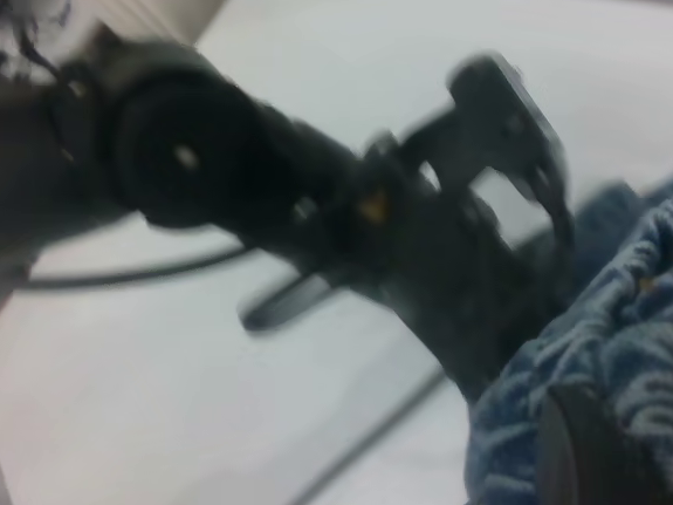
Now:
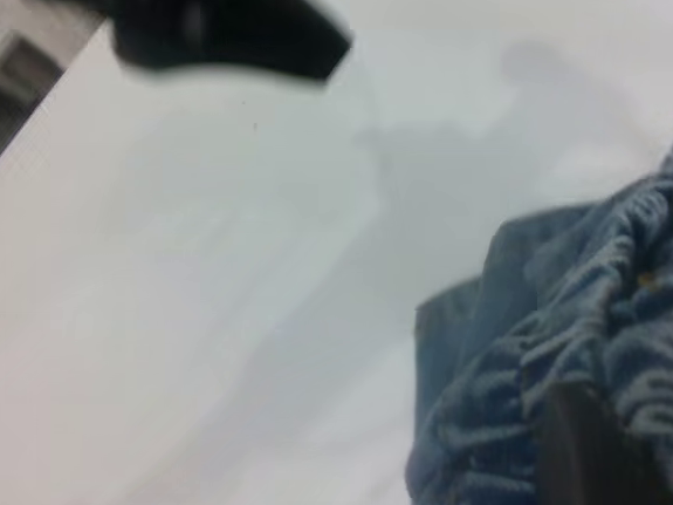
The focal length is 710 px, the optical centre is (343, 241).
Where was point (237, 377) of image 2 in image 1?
[352, 364]
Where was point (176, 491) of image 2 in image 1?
[306, 450]
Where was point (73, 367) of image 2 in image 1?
[205, 349]
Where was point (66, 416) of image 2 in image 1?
[203, 388]
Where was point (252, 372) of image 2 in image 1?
[365, 360]
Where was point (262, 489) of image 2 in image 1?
[379, 450]
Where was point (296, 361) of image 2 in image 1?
[403, 353]
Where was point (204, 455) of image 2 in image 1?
[328, 423]
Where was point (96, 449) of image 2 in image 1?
[233, 415]
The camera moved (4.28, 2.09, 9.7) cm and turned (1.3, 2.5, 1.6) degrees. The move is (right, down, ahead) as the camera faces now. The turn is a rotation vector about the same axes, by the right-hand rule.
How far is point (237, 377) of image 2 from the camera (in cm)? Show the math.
Same point in image 1: (352, 364)
Lens distortion: small
Without the rotation = (352, 364) rotated by (-1.3, -2.5, -1.6) degrees = (325, 381)
Parallax in x = 325 - 237 = 88 px
Pixels from centre = 325 - 343 = -18 px
Depth = (focal length × move right - pixels from centre × move ahead) / parallax = (710 × 4.28 - (-18) × 9.7) / 88 = (3038.8 - (-174.6)) / 88 = 3213.4 / 88 = 36.5 cm
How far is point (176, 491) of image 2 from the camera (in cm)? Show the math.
Same point in image 1: (306, 450)
Lens distortion: small
Without the rotation = (306, 450) rotated by (-1.3, -2.5, -1.6) degrees = (281, 470)
Parallax in x = 281 - 176 = 105 px
Pixels from centre = 281 - 343 = -62 px
Depth = (focal length × move right - pixels from centre × move ahead) / parallax = (710 × 4.28 - (-62) × 9.7) / 105 = (3038.8 - (-601.4)) / 105 = 3640.2 / 105 = 34.7 cm
